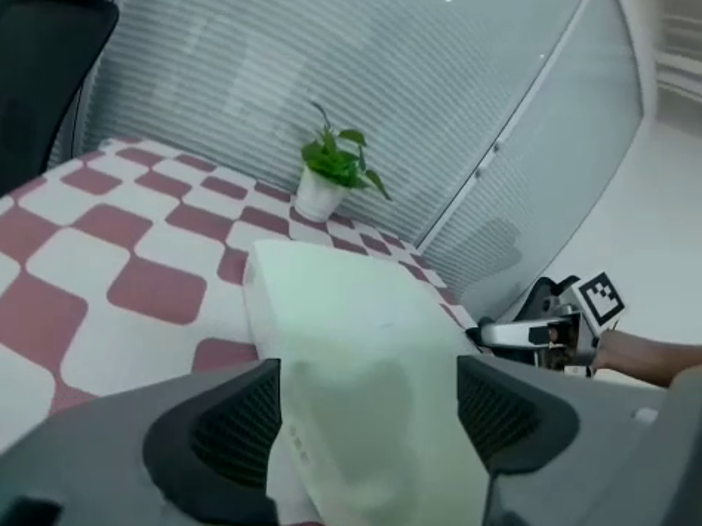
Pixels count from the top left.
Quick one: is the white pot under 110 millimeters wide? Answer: yep
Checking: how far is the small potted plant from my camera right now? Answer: 408 millimeters
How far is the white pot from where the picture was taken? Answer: 428 millimeters
